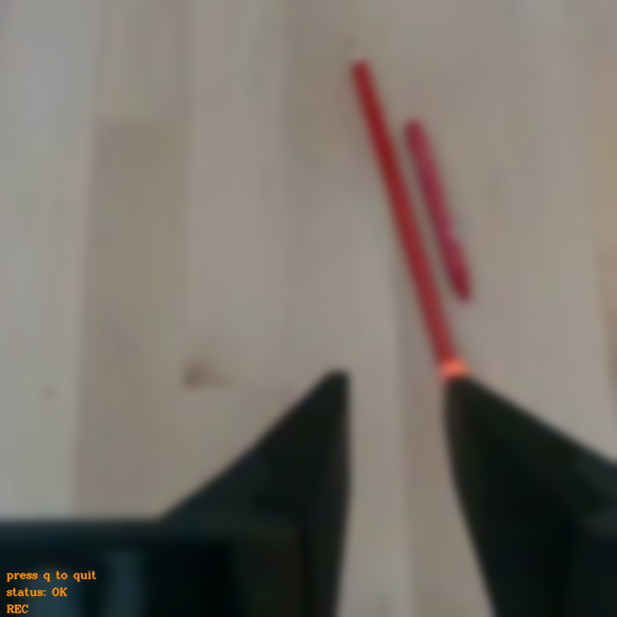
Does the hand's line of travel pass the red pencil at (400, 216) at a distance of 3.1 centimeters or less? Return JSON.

{"result": true}

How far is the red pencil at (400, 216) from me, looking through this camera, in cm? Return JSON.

{"result_cm": 25.7}

